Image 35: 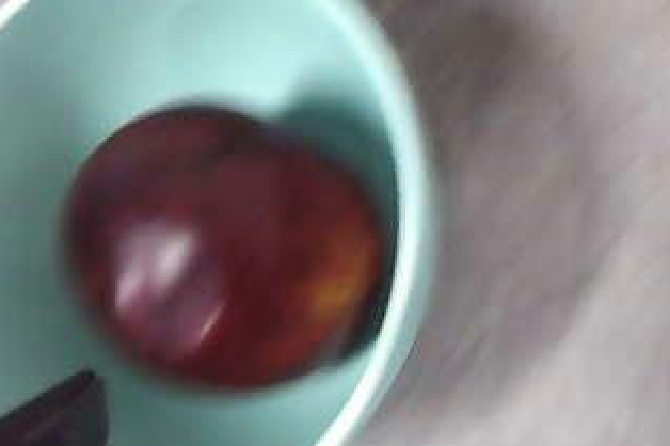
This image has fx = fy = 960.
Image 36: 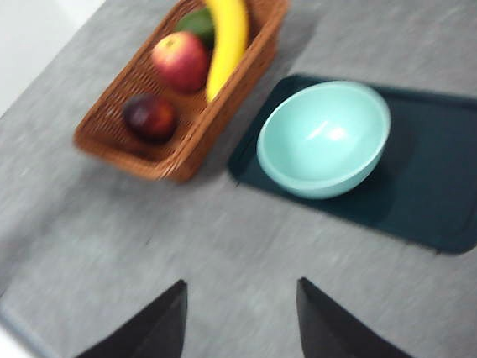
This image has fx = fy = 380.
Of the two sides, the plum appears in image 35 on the left.
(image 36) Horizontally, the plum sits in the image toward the left.
